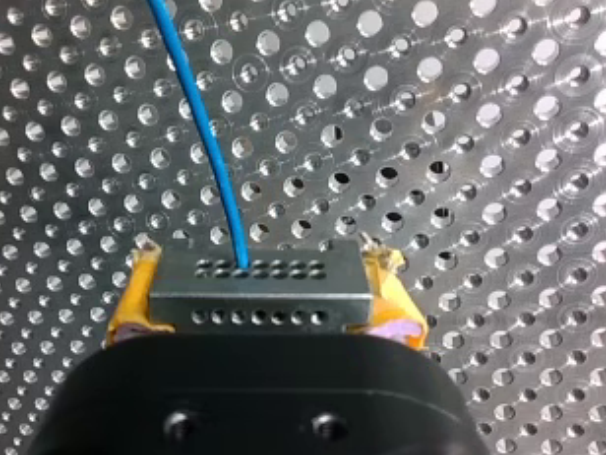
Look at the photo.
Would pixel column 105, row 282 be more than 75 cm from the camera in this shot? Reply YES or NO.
NO

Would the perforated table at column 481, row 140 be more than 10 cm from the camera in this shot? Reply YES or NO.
YES

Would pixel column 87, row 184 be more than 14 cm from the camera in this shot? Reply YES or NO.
YES

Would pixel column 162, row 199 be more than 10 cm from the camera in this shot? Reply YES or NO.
YES

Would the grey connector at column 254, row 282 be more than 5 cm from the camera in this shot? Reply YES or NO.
YES

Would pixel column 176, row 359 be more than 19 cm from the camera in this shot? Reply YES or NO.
NO

